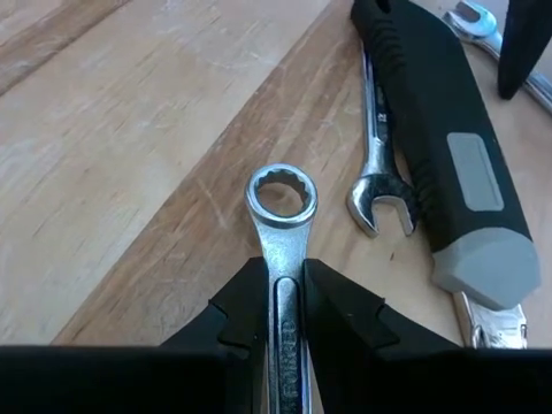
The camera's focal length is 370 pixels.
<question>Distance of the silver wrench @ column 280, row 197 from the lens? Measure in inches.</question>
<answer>Roughly 5.0 inches from the viewpoint.</answer>
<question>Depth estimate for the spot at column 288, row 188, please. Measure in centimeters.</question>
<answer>It's 12.8 centimeters away.</answer>
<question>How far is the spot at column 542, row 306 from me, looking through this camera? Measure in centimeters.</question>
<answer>The depth is 13.0 centimeters.</answer>
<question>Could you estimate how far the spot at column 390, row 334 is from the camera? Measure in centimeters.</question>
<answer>About 6.4 centimeters from the camera.</answer>
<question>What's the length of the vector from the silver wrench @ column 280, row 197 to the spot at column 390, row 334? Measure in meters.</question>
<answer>0.069 meters</answer>
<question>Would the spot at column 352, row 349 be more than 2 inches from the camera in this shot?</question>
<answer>yes</answer>
